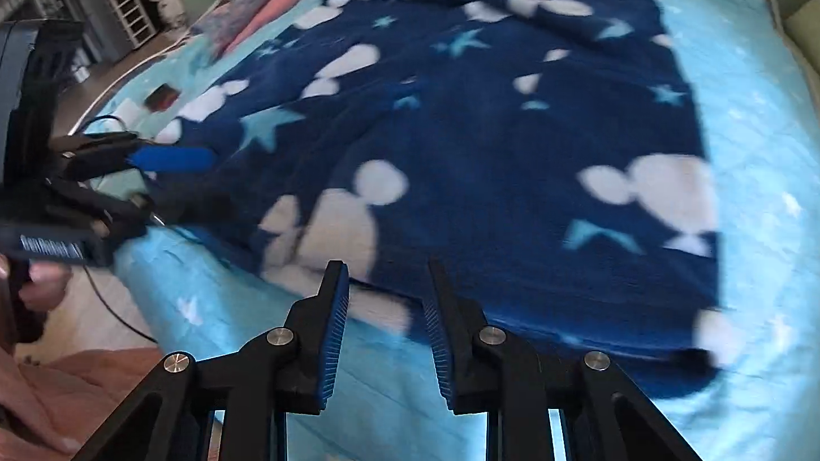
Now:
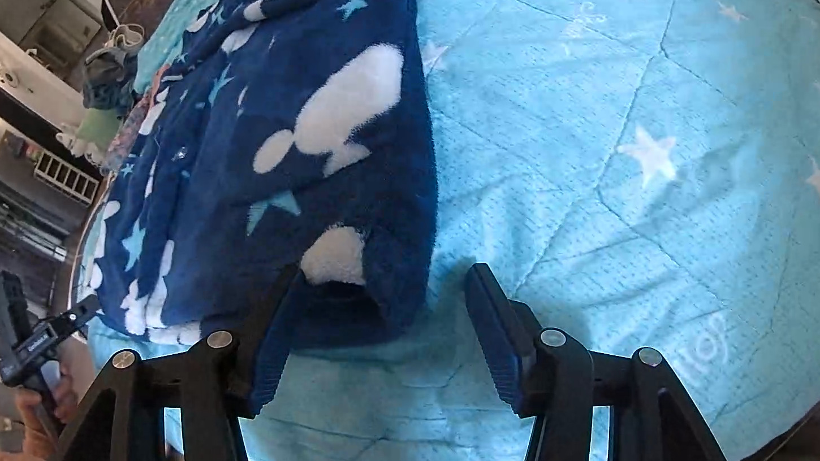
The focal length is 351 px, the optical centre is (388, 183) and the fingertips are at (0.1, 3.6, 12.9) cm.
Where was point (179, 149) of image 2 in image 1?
[407, 77]
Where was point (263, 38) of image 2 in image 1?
[525, 34]
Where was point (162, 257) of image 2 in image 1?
[354, 183]
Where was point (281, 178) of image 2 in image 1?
[617, 216]
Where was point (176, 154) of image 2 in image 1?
[404, 80]
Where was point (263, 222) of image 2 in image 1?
[592, 247]
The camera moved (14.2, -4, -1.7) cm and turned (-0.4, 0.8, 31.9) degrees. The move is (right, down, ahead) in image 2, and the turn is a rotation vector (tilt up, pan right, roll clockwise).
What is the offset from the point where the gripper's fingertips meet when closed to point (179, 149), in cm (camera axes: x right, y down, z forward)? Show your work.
In image 1: (407, 77)
Lens distortion: too large to triangulate
Depth ≈ 25.7 cm
Right of the camera ≈ -17.6 cm
Down from the camera ≈ -2.8 cm
From the fingertips = (right, down, depth) - fingertips = (-17.6, -2.8, 25.7) - (0.1, 3.6, 12.9) = (-17.7, -6.4, 12.8) cm
Between the fingers? no
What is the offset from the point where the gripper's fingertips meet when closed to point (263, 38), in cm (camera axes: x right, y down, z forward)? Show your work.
In image 1: (525, 34)
Lens distortion: too large to triangulate
Depth ≈ 27.2 cm
Right of the camera ≈ -10.8 cm
Down from the camera ≈ -12.6 cm
From the fingertips = (right, down, depth) - fingertips = (-10.8, -12.6, 27.2) - (0.1, 3.6, 12.9) = (-10.9, -16.2, 14.3) cm
Between the fingers? no
